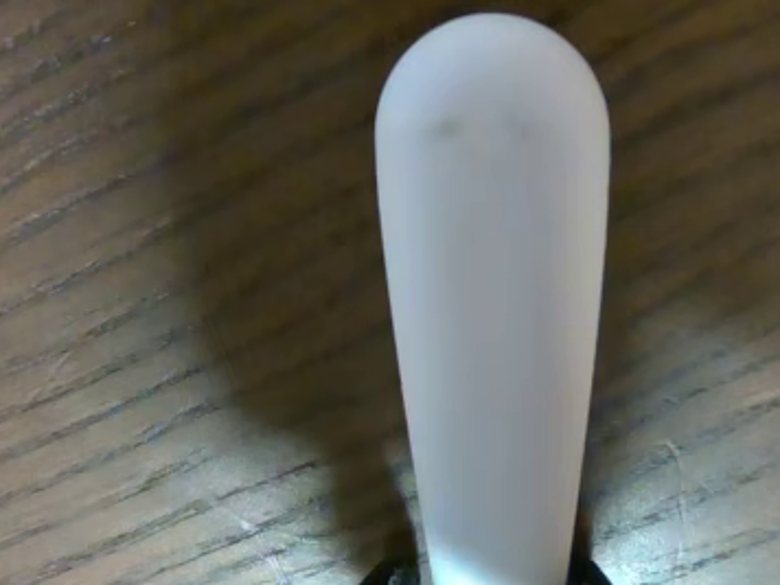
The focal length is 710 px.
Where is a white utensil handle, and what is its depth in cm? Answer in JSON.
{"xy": [494, 115], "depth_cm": 6.7}
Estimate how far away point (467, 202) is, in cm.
7.1
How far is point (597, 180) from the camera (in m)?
0.071
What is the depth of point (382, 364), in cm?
8.1
